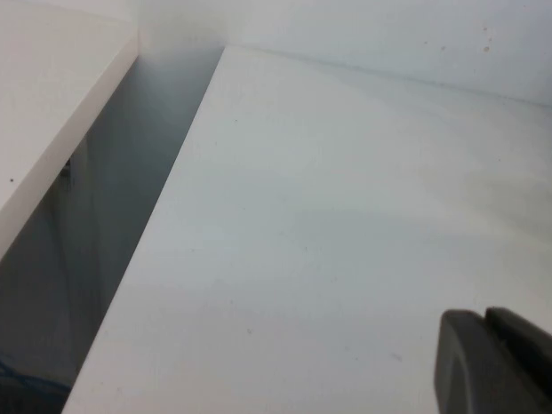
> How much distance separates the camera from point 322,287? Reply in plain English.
From the viewpoint of this photo, point 322,287 is 322 mm away.
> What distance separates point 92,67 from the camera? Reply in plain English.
The distance from the camera to point 92,67 is 480 mm.
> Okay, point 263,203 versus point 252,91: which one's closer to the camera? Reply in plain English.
Between point 263,203 and point 252,91, the lens is nearest to point 263,203.
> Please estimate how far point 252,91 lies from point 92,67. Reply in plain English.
Point 92,67 lies at a distance from point 252,91 of about 144 mm.
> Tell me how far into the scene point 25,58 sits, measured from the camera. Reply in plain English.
In camera coordinates, point 25,58 has a depth of 471 mm.
